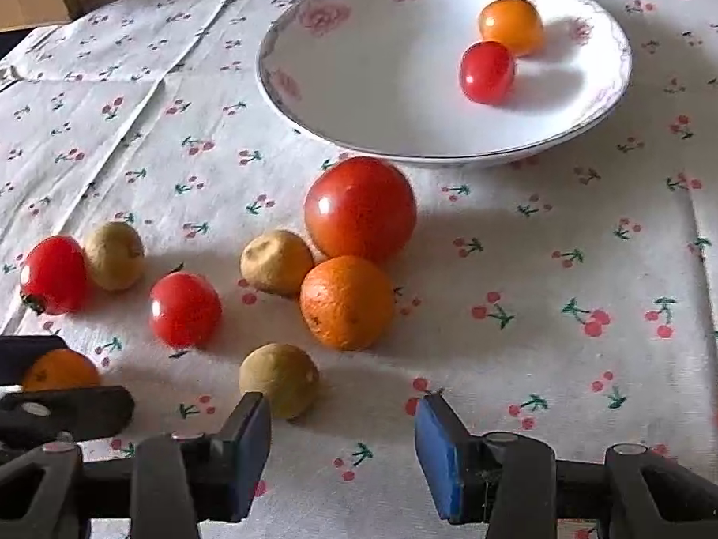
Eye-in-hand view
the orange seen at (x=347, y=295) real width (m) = 0.032
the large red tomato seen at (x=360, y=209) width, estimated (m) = 0.041
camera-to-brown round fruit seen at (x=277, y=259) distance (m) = 0.215
